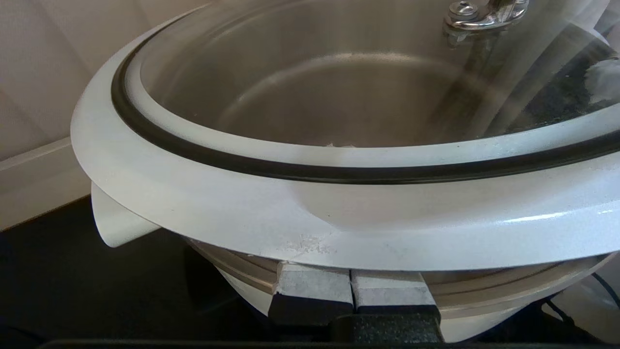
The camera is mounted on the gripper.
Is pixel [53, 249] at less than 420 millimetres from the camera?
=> yes
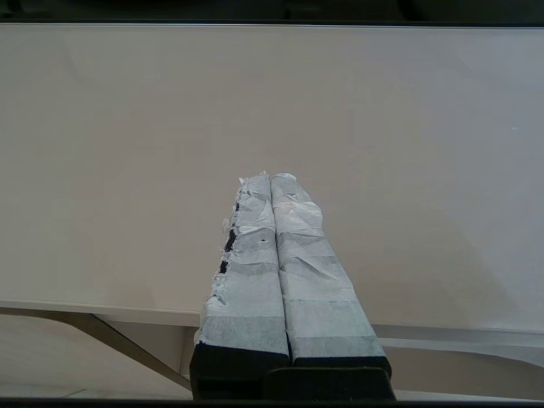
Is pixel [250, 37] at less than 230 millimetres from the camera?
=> no
